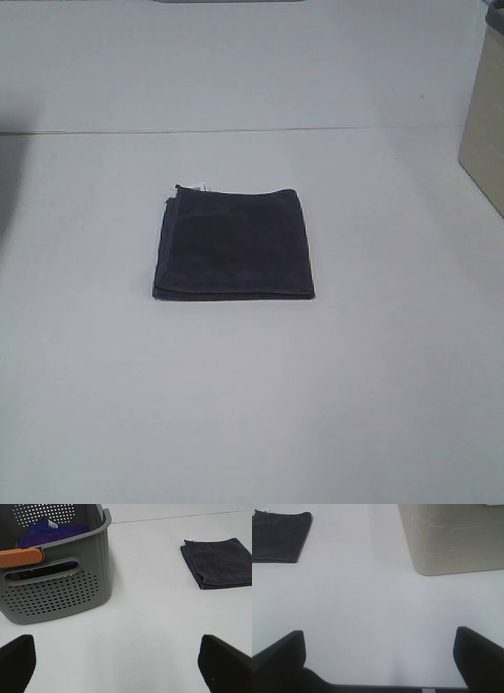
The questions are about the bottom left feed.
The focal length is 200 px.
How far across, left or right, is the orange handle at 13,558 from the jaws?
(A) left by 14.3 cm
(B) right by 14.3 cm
A
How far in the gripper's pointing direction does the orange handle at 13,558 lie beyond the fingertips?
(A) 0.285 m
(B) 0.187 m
B
